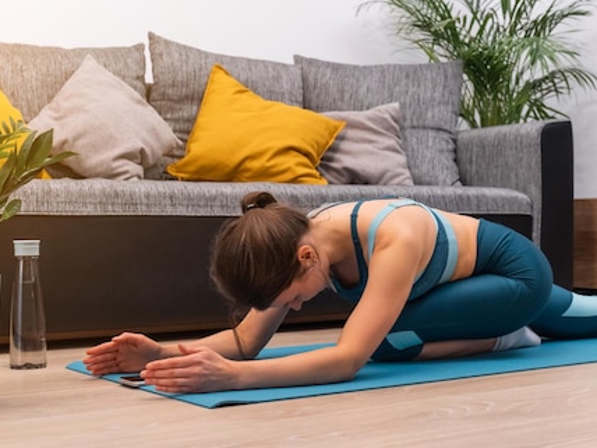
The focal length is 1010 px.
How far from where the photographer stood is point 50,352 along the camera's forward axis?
8.82 ft

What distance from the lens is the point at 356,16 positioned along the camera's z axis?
4.54 m

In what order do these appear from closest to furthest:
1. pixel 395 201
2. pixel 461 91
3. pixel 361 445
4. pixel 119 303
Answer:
pixel 361 445, pixel 395 201, pixel 119 303, pixel 461 91

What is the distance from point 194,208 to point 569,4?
2.71m

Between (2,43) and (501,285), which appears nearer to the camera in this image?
(501,285)

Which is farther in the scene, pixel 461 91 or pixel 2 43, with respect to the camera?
pixel 461 91

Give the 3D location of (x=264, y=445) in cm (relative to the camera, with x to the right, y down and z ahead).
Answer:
(-5, 32, 145)

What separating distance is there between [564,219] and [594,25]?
60.5 inches

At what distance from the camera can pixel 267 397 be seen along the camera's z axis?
182 centimetres

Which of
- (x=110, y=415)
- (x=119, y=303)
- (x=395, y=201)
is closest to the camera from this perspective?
(x=110, y=415)

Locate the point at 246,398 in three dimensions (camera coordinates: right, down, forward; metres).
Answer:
(-0.09, 0.31, 1.80)

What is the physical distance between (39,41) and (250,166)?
1.01 meters

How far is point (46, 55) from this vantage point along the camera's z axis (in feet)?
11.3

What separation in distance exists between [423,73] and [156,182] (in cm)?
149

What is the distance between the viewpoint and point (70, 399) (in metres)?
1.90

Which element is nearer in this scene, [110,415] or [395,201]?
[110,415]

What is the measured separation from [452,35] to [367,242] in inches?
102

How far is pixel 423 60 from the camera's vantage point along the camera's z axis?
4779mm

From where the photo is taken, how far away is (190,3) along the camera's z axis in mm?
4109

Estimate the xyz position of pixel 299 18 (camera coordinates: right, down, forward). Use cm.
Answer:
(0, -88, 438)

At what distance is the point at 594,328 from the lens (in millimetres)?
2704

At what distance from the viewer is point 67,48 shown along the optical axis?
378 centimetres

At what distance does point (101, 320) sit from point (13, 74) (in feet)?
3.28
